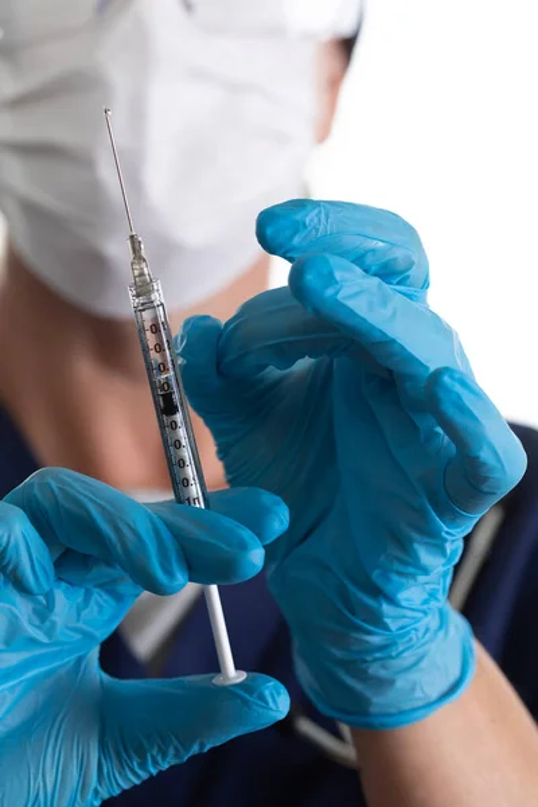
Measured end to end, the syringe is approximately 161mm.
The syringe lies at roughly 321mm from the camera.
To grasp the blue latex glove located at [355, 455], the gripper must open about 83mm.
